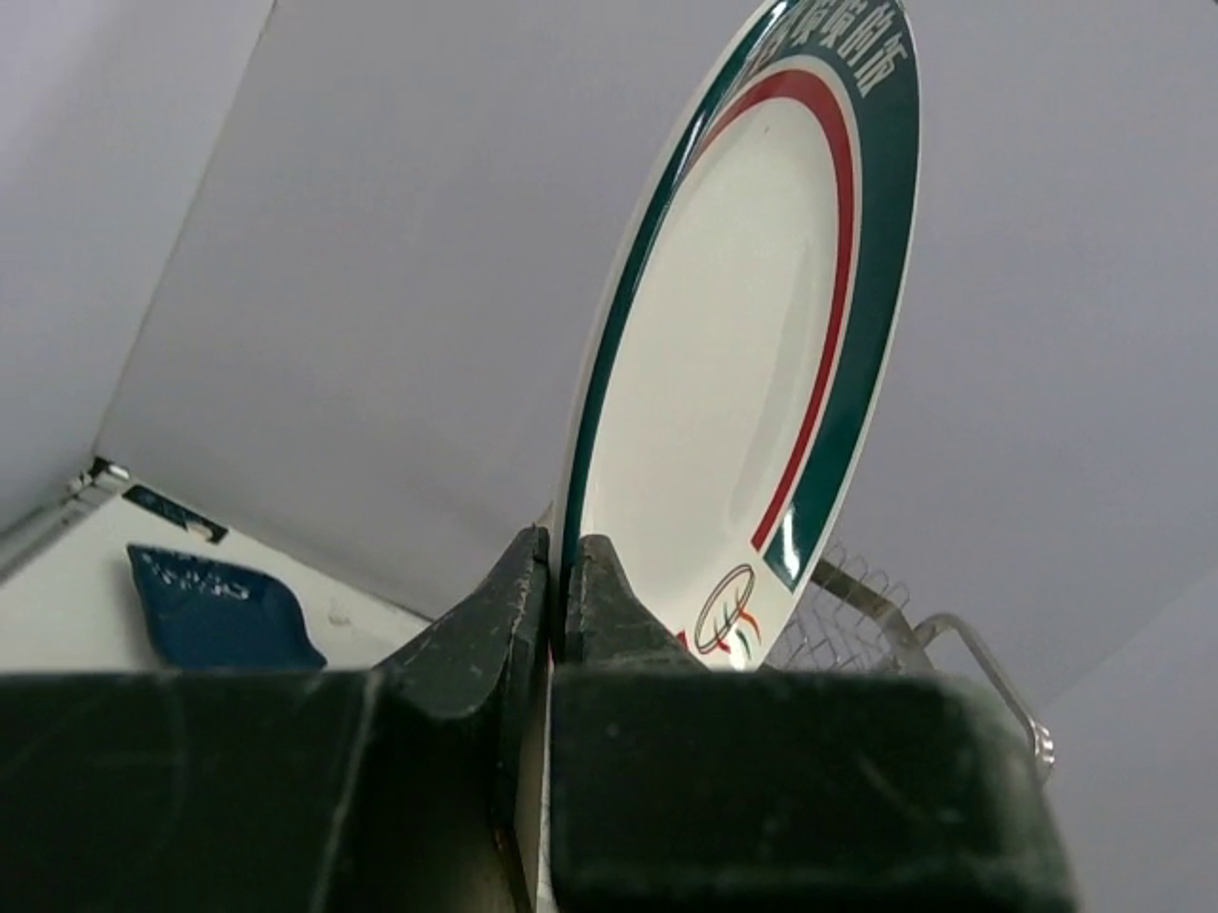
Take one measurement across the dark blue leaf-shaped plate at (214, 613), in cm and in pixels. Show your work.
Real size ≈ 14.1 cm
Opposite edges: (143, 606), (299, 606)
Size in the image = 299 − 143 = 156 px
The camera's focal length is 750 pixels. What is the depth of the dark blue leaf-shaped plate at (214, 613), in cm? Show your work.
Depth = focal length × real size / size in the image = 750 × 14.1 / 156 = 67.8 cm
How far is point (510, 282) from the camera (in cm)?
75.8
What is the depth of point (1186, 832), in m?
0.809
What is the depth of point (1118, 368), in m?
0.805
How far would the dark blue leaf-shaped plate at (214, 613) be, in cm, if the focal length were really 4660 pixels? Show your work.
Depth = focal length × real size / size in the image = 4660 × 14.1 / 156 = 421.2 cm
